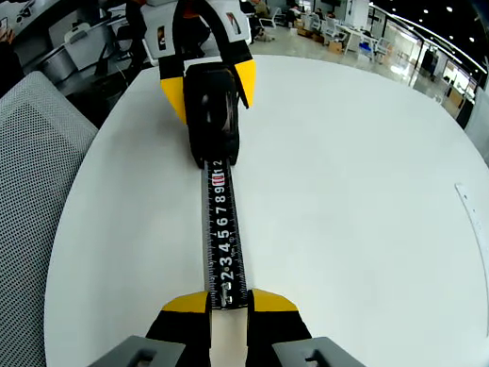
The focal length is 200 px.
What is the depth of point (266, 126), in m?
0.222
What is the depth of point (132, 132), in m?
0.234
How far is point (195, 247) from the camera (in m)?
0.146
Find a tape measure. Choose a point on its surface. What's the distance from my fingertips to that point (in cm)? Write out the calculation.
Where the fingertips would meet: at (236, 283), depth ≈ 12.5 cm
Tape measure: at (226, 282), depth ≈ 11.6 cm
Ahead = object depth − fingertip depth = 11.6 − 12.5 = -0.9 cm
Right of the fingertips ≈ -0.6 cm
Down from the fingertips ≈ -0.5 cm
Total distance = √(ahead² + right² + down²) = √((-0.9)² + (-0.6)² + (-0.5)²) = 1.2 cm
